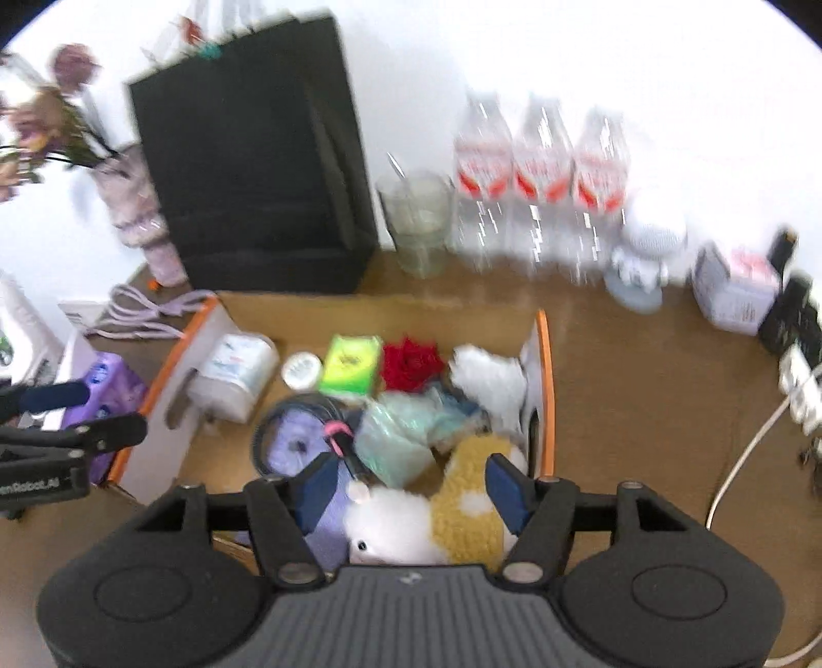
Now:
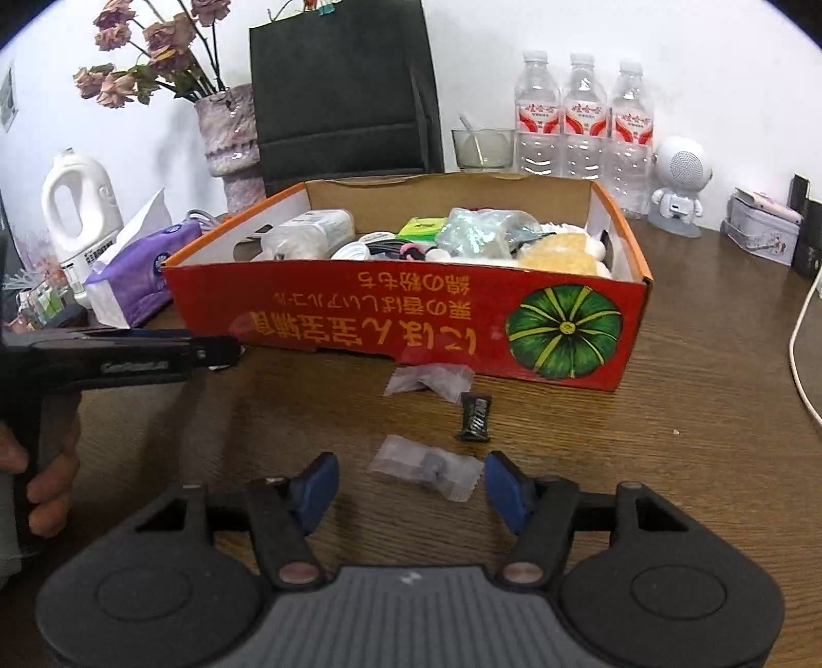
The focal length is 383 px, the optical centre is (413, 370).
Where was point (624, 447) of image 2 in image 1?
hidden
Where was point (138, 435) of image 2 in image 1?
hidden
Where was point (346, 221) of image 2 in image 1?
[269, 357]
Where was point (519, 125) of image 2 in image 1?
[459, 184]
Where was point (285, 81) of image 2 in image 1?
[177, 149]
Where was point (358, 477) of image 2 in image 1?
out of view
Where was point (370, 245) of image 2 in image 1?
[299, 399]
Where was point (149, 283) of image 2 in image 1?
hidden
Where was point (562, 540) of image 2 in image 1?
on the gripper
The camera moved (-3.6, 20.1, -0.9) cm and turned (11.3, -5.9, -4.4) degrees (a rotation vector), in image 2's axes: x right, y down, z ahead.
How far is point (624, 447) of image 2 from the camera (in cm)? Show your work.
Match in image 1: hidden, so can't triangulate
Estimated depth ≈ 16.9 cm
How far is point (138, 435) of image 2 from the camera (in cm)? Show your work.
Match in image 1: hidden, so can't triangulate
Estimated depth ≈ 20.8 cm
